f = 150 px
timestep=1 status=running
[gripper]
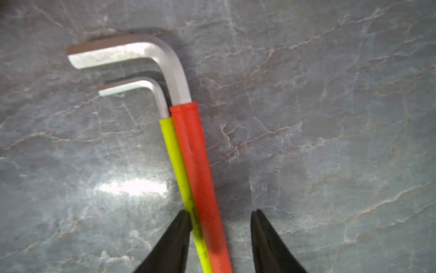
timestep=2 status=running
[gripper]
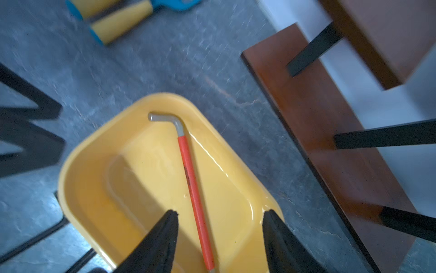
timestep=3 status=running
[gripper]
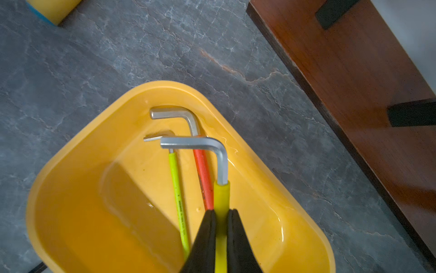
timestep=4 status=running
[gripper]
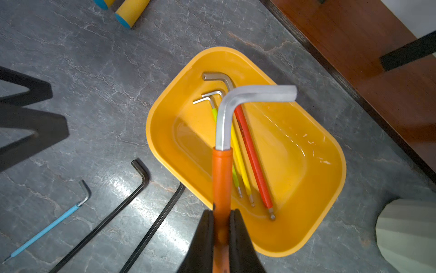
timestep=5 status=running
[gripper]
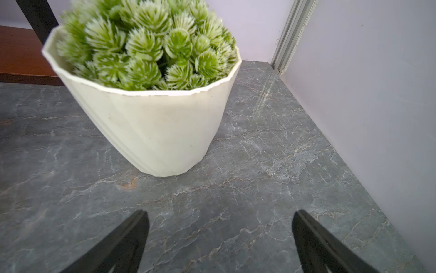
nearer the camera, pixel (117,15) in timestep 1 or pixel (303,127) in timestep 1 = pixel (117,15) in timestep 1
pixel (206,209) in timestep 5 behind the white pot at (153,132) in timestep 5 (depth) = 0.059 m
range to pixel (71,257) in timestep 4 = 0.226 m
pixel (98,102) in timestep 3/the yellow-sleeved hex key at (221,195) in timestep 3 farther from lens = pixel (98,102) in timestep 3
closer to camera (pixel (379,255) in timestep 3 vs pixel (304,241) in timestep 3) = pixel (304,241) in timestep 3
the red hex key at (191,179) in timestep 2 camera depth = 0.213 m
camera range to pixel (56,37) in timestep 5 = 0.095 m
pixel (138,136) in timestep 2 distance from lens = 0.215 m
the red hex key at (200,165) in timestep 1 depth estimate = 0.080 m
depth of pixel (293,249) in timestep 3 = 0.178 m
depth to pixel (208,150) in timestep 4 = 0.247 m
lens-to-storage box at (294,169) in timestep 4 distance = 0.252 m
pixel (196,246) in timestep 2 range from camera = 0.215 m
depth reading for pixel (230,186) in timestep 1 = 0.099 m
